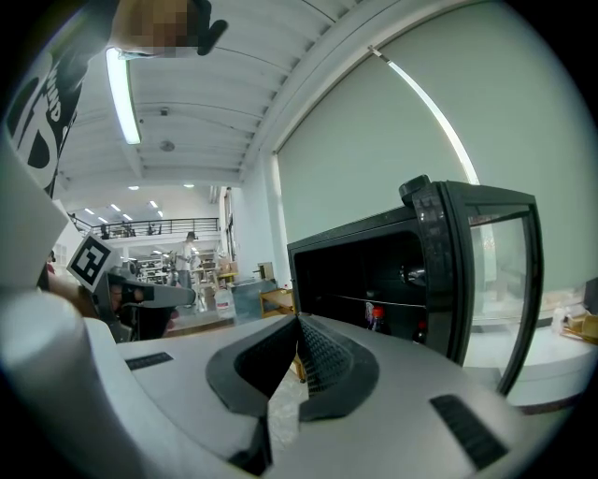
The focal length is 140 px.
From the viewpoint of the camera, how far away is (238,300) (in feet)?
4.515

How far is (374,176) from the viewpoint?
35.55 inches

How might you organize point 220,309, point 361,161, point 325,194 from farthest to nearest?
1. point 220,309
2. point 325,194
3. point 361,161

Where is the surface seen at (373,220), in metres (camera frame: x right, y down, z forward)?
(0.113, -0.033, 0.201)

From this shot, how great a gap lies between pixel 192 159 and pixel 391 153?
2.990 meters

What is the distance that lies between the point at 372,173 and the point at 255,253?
1974 millimetres

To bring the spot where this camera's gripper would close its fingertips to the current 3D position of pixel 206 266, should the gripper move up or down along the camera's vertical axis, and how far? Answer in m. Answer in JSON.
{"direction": "down", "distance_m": 0.472}

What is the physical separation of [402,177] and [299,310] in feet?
3.177

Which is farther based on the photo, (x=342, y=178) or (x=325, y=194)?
(x=325, y=194)

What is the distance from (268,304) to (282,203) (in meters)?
1.323

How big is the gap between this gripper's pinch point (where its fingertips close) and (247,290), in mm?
1531

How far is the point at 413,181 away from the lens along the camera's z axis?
0.116m

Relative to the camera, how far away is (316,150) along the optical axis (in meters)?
1.347

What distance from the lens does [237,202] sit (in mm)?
3112

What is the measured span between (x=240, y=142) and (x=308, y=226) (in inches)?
76.13

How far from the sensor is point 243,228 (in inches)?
108.86

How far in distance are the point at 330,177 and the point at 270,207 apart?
0.906m

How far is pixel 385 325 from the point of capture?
307 millimetres

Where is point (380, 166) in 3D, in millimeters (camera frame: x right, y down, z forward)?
(572, -535, 850)

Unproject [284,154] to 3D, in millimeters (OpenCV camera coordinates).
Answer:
(-219, -1246, 1837)

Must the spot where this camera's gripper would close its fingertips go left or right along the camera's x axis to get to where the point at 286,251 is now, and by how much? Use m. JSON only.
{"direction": "left", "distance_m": 0.165}

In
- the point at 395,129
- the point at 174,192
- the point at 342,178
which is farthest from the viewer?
the point at 174,192

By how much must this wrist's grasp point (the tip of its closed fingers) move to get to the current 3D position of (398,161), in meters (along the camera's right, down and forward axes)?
(0.657, -0.582, 0.639)

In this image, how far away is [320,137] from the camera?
127.5cm

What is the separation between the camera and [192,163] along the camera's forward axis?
82.24 inches

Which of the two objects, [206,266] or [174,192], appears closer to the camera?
[206,266]

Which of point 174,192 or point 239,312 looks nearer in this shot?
point 239,312
